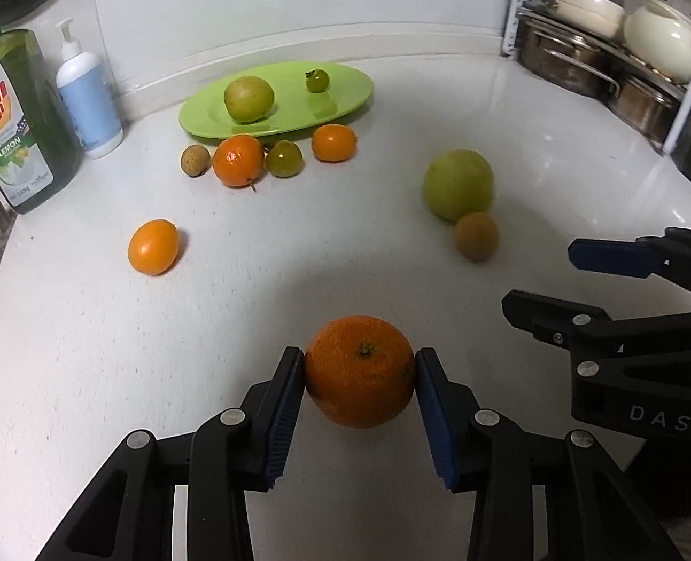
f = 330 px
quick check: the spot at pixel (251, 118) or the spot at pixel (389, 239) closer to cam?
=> the spot at pixel (389, 239)
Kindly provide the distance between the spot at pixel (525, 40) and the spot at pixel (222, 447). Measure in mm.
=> 761 millimetres
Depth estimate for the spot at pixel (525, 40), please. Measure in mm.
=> 457 millimetres
